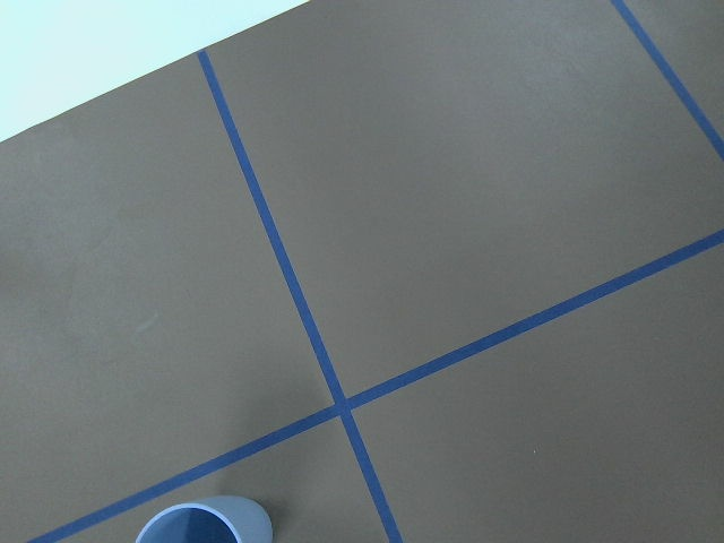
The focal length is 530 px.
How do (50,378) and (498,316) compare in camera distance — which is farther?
(50,378)

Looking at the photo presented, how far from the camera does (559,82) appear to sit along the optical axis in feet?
1.64

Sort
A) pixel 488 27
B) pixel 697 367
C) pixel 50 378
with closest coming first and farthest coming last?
1. pixel 697 367
2. pixel 50 378
3. pixel 488 27

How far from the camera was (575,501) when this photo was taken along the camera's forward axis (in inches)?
16.29

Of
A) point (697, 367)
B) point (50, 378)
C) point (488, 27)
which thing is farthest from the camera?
point (488, 27)

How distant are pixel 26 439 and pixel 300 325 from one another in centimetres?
27.0

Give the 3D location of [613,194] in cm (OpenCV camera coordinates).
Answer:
(22.3, -7.2, 46.8)

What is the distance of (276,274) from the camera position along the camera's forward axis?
486 mm

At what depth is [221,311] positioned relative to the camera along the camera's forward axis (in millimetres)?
483

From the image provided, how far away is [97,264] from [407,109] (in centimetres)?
33.6

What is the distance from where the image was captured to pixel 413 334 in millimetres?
459

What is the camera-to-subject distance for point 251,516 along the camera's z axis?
39.0 cm

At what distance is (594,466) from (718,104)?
0.34 metres

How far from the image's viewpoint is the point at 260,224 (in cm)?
49.9

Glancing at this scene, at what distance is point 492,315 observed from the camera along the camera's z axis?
0.46 m

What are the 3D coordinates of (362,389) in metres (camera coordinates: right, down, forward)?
(0.000, 0.099, 0.453)

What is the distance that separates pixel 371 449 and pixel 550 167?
0.973ft

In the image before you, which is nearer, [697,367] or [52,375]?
[697,367]

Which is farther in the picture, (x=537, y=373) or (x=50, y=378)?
(x=50, y=378)

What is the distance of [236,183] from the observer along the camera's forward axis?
0.51 meters

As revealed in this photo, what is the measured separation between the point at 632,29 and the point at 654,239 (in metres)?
0.21

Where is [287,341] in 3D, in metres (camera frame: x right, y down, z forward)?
(-0.067, 0.059, 0.470)
